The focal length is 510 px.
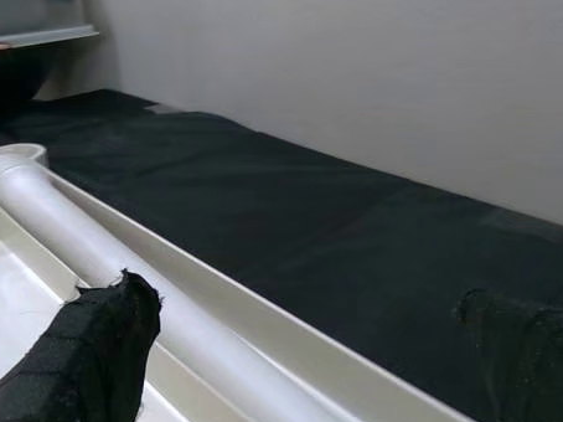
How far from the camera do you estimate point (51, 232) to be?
0.328m

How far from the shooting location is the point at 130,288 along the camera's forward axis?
0.307 ft

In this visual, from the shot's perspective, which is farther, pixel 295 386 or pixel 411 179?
pixel 411 179

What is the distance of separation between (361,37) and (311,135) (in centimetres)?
12.4

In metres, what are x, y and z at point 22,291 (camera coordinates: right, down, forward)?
(-0.154, 0.048, 0.299)

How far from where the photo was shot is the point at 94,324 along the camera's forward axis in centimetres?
7.7

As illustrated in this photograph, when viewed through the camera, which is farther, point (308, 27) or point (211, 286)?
point (308, 27)

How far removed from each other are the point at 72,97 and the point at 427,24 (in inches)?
22.48

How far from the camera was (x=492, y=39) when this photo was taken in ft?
1.398

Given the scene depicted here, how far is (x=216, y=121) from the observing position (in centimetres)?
66.0

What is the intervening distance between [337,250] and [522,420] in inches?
11.20

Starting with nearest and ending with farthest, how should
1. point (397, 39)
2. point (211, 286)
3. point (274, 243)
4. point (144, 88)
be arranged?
point (211, 286)
point (274, 243)
point (397, 39)
point (144, 88)

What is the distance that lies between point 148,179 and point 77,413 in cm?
42.8

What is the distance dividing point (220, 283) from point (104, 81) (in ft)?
2.345

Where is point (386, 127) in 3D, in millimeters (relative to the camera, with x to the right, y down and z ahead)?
(106, -84, 519)

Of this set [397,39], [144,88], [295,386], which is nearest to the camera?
[295,386]

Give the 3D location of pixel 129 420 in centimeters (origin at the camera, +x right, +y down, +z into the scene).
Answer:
(-2.6, 3.6, 8.5)

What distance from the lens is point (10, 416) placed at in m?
0.059

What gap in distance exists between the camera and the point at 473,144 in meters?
0.463

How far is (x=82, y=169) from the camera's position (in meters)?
0.499

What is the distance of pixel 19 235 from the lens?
0.337 meters

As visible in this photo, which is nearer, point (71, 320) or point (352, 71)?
point (71, 320)

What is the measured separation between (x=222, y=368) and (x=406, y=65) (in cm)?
36.7
